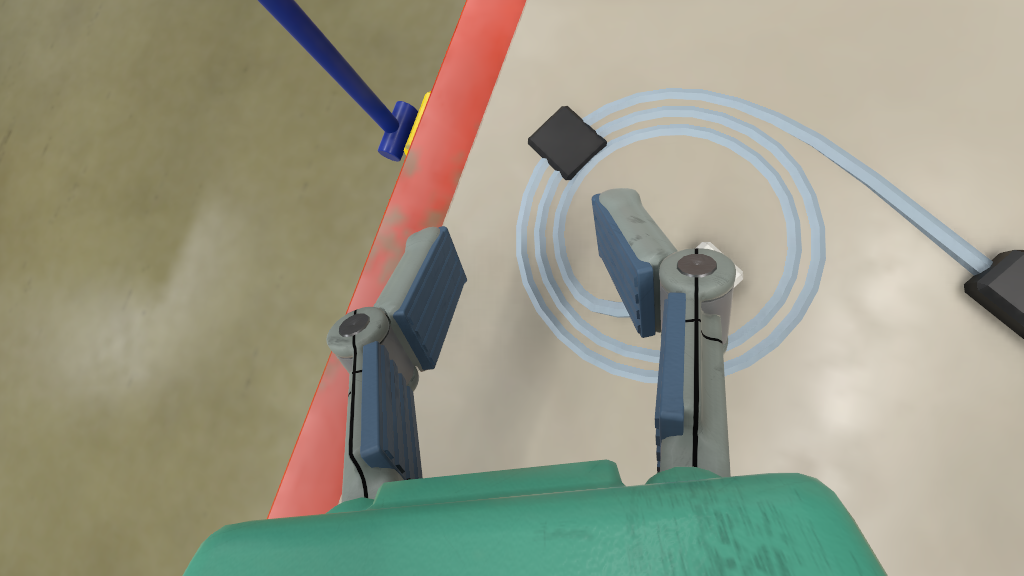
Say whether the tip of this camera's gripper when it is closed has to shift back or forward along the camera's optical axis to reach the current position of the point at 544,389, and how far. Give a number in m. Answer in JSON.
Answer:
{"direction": "forward", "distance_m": 0.039}

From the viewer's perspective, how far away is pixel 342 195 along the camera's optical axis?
1233 millimetres

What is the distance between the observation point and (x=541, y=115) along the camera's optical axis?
7.15 inches

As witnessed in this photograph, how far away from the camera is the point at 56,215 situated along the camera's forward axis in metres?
1.441

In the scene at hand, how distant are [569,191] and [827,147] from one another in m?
0.099

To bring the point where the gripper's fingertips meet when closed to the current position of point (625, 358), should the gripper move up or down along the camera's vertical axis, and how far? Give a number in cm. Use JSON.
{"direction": "down", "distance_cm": 3.8}

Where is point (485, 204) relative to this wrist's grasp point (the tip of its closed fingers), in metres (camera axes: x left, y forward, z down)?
(0.016, 0.054, -0.027)

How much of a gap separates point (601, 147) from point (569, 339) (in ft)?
0.270

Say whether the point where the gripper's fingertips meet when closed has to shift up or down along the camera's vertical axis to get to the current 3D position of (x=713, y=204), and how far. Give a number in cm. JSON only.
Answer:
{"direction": "up", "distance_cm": 2.4}

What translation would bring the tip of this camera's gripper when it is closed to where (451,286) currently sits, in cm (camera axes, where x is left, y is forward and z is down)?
(2.3, 0.2, 0.9)

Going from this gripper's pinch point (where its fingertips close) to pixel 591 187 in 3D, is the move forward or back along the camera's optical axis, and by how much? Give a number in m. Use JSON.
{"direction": "forward", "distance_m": 0.046}

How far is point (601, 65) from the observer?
0.180 meters

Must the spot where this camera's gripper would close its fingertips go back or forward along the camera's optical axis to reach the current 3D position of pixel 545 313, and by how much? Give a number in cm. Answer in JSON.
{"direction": "forward", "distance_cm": 4.2}

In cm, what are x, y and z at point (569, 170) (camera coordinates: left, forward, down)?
(-2.4, 17.4, -5.0)

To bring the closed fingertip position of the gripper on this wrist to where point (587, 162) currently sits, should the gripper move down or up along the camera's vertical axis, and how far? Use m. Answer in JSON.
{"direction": "up", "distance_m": 0.044}

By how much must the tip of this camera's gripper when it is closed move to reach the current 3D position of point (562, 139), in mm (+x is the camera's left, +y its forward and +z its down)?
(-18, 50, -55)

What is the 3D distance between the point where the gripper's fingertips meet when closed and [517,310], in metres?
0.049

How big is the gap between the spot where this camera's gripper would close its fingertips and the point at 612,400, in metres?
0.073

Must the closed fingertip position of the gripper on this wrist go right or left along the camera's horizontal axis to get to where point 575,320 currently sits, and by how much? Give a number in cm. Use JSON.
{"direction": "right", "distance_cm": 2.2}

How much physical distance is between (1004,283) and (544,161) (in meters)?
0.164
